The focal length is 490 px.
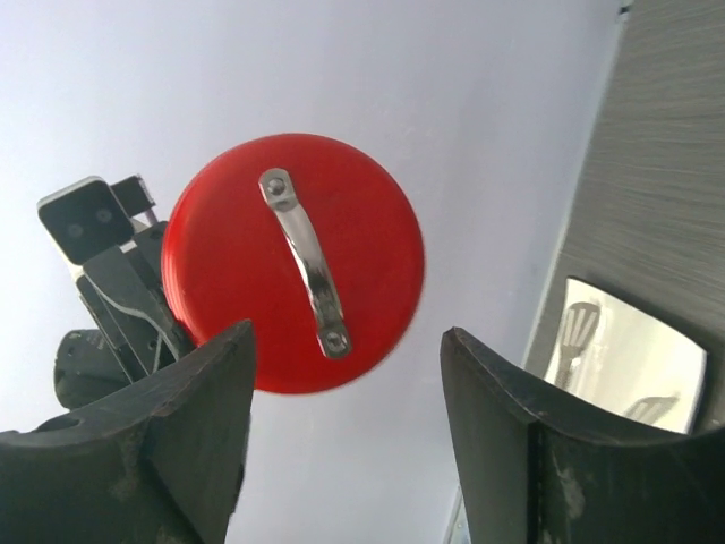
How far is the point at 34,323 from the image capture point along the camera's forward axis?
666mm

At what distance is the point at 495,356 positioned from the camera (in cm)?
11.5

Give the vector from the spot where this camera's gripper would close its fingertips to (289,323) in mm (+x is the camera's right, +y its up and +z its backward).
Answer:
(-22, 1, -34)

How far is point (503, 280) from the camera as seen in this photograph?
76.4 centimetres

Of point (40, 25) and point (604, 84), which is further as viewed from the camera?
point (604, 84)

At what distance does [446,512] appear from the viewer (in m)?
0.89

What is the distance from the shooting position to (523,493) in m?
0.08

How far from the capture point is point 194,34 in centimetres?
59.6

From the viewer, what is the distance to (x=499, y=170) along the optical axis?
2.325 feet

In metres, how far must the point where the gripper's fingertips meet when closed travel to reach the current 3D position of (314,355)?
0.04

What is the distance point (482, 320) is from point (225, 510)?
0.70m

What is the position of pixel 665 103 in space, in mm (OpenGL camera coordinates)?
(320, 177, -518)

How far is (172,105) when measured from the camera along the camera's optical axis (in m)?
0.61

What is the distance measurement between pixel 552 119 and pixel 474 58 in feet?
0.47

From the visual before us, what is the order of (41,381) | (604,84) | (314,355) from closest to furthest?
(314,355)
(604,84)
(41,381)

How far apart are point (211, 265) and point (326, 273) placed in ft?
0.14

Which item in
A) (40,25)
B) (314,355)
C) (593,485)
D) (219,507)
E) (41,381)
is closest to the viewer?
(593,485)

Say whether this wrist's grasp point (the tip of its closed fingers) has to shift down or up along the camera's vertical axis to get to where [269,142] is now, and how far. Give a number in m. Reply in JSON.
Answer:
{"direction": "up", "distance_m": 0.069}

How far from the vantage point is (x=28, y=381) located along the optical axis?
68.7 cm

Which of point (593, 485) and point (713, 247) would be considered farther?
point (713, 247)

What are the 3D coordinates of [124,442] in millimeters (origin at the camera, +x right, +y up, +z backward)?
(-31, -22, -63)

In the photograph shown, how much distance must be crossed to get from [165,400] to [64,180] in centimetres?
65.2

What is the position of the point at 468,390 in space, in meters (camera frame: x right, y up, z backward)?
(0.024, -0.027, -0.112)

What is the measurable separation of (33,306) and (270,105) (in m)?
0.42

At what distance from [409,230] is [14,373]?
2.379 ft

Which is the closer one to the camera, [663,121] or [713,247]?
[713,247]

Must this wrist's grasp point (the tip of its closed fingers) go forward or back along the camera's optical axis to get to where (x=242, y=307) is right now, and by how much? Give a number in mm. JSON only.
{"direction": "forward", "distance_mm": 31}
